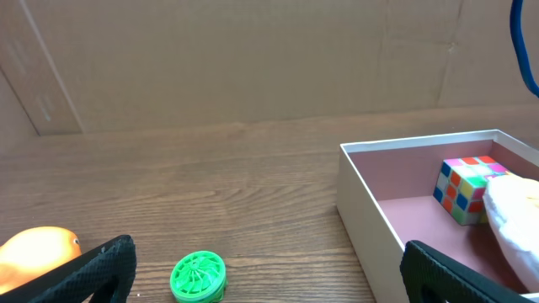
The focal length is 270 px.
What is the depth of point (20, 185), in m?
0.438
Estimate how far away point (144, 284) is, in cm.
27.1
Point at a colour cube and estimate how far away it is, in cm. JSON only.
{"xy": [466, 172], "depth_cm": 30.2}
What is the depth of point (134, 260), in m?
0.095
